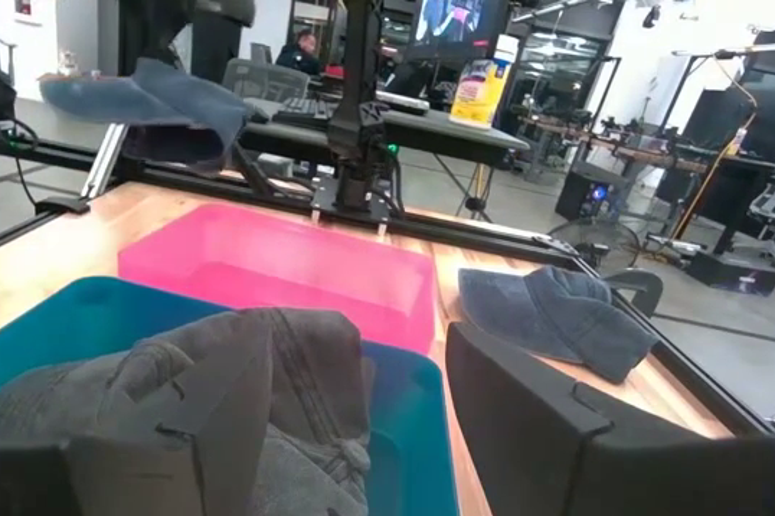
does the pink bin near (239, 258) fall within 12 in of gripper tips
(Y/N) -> N.
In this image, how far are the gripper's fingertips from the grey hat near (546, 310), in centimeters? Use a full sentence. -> From the end effector fingertips to the grey hat near (546, 310) it is 44.0 cm.
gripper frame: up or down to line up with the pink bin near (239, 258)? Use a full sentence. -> To aim directly at the pink bin near (239, 258), the end effector must shift, in its own frame, down.
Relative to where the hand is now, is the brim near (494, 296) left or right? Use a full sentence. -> The lateral correction needed for the brim near (494, 296) is to the right.
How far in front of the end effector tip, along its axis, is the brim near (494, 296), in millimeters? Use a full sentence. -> The forward offset of the brim near (494, 296) from the gripper's fingertips along the tool axis is 365 mm.
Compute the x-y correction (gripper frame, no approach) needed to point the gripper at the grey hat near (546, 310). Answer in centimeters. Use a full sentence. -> The in-plane displacement from the gripper axis to the grey hat near (546, 310) amounts to 22.5 cm to the right and 16.2 cm down.
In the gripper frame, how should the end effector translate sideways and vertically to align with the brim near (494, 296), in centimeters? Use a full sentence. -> To center the brim near (494, 296) on the tool axis, the gripper moves 17.8 cm to the right and 15.7 cm down.
